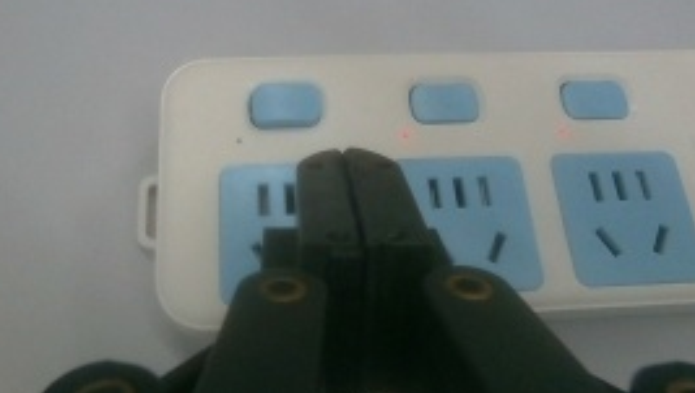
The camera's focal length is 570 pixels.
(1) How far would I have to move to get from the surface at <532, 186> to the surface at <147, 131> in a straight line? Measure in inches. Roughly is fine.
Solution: ~4 in.
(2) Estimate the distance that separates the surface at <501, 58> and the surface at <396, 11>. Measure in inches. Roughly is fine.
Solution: ~2 in.
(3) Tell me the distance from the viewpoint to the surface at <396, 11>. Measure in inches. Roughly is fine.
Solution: ~8 in.
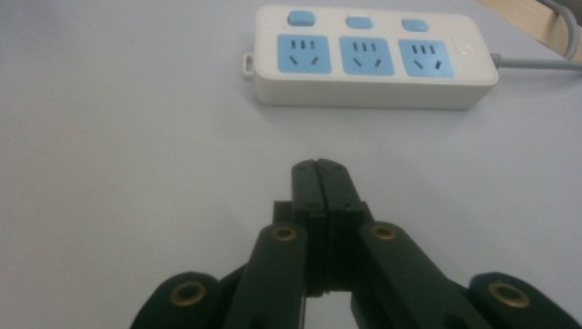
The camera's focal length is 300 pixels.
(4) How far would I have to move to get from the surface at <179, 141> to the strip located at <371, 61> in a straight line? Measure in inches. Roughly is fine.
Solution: ~5 in.
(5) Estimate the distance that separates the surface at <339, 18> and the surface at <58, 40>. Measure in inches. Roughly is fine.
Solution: ~8 in.
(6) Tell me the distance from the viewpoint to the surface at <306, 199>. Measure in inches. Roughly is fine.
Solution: ~3 in.
